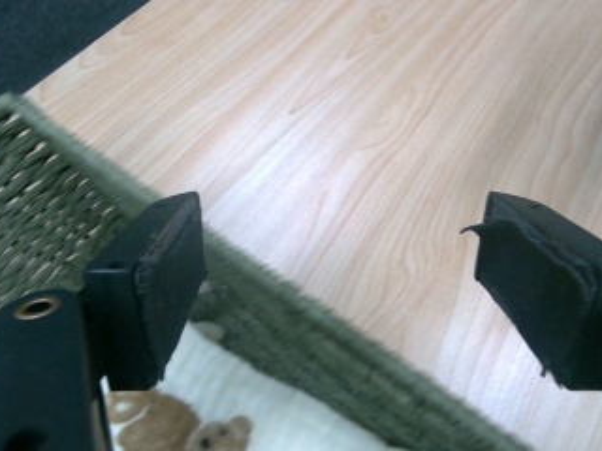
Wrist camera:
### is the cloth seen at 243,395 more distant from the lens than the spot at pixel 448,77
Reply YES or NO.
NO.

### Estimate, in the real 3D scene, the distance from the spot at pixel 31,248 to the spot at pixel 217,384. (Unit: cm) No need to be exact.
13 centimetres

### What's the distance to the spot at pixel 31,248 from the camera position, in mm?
It's about 228 millimetres away.

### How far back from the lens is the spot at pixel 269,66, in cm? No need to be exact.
Looks like 34 centimetres.

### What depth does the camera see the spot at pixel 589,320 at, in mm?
Approximately 70 millimetres.

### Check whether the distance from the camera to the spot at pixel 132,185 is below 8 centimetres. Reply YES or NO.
NO.

